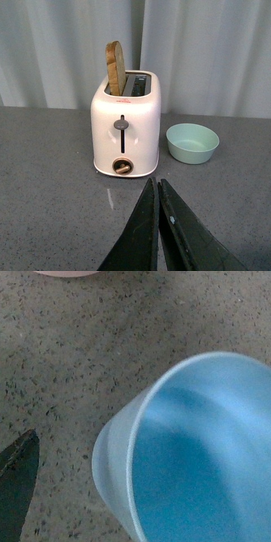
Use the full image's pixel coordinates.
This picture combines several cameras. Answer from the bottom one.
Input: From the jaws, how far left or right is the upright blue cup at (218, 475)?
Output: right by 1.1 in
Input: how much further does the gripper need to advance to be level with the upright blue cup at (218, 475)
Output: 1.2 in
